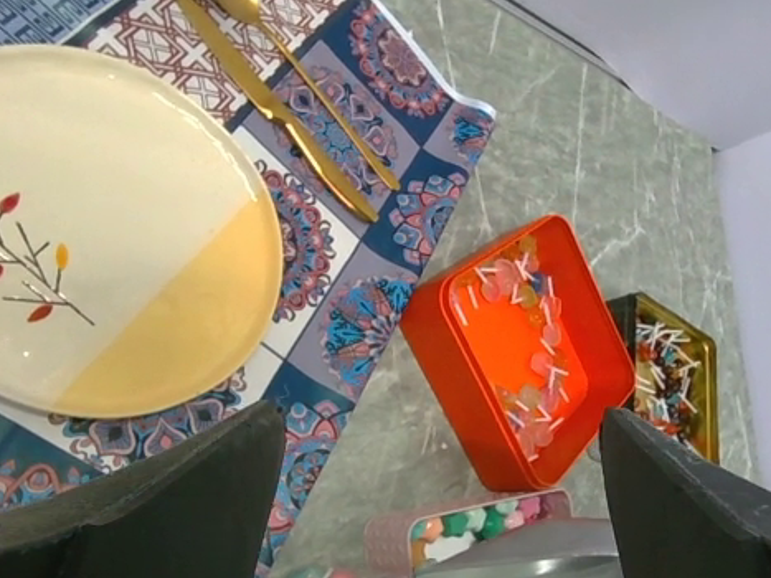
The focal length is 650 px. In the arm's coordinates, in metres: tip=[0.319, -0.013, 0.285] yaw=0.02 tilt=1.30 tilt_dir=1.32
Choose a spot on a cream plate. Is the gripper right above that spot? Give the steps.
Cream plate: at (111, 240)
Spot straight below the gripper: (110, 488)
Offset right in the picture ≈ -0.022 m
Offset up in the picture ≈ 0.134 m
Picture right, in the arm's axes = (cos(yaw), sin(yaw)) = (cos(0.02), sin(0.02)) = (1.000, 0.020)
Picture up, in the arm's axes = (-sin(yaw), cos(yaw)) = (-0.020, 1.000)
Move = offset right × picture right + offset up × picture up = -0.022 × (1.000, 0.020) + 0.134 × (-0.020, 1.000) = (-0.025, 0.134) m
Target = tip + move = (0.319, -0.013) + (-0.025, 0.134) = (0.294, 0.121) m
Distance to move = √((-0.025)² + 0.134²) = 0.136 m
Lined up (within 0.02 m)? 0.136 ≥ 0.02, so no
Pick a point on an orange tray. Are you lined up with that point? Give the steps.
Orange tray: at (471, 357)
Spot straight below the gripper: (110, 488)
Offset right in the picture ≈ 0.213 m
Offset up in the picture ≈ 0.107 m
Picture right, in the arm's axes = (cos(yaw), sin(yaw)) = (cos(0.02), sin(0.02)) = (1.000, 0.020)
Picture up, in the arm's axes = (-sin(yaw), cos(yaw)) = (-0.020, 1.000)
Move = offset right × picture right + offset up × picture up = 0.213 × (1.000, 0.020) + 0.107 × (-0.020, 1.000) = (0.211, 0.111) m
Target = tip + move = (0.319, -0.013) + (0.211, 0.111) = (0.530, 0.098) m
Distance to move = √(0.211² + 0.111²) = 0.238 m
Lined up (within 0.02 m)? 0.238 ≥ 0.02, so no
